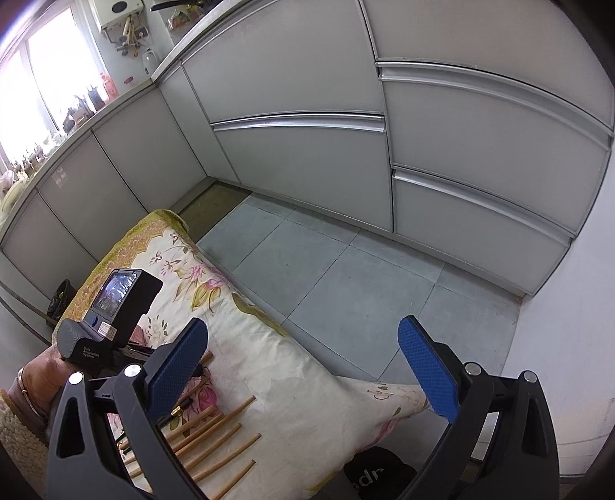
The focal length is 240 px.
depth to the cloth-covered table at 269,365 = 0.247 m
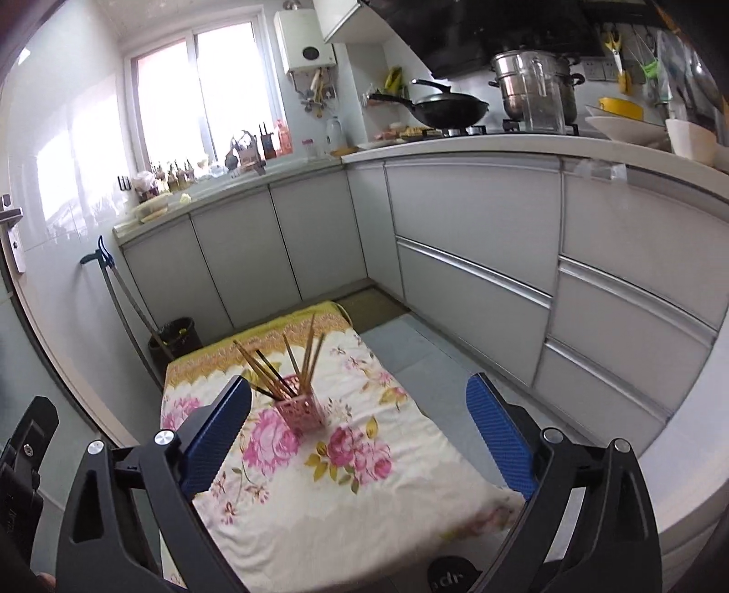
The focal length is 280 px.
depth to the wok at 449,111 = 0.834 m
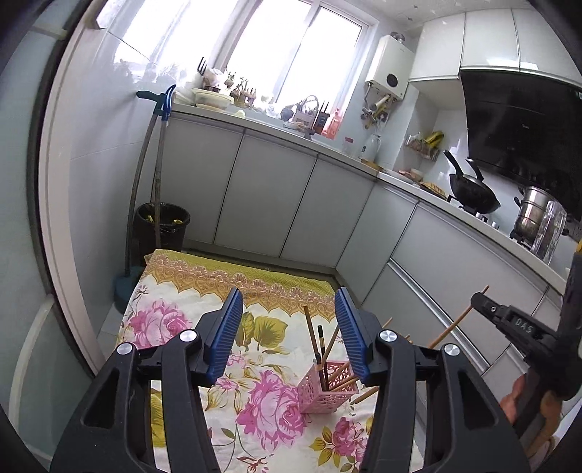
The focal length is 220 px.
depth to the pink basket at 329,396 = 0.309 m
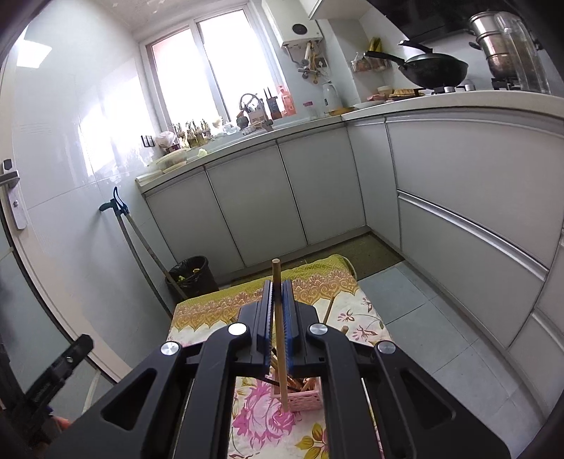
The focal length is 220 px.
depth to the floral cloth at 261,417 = 0.313 m
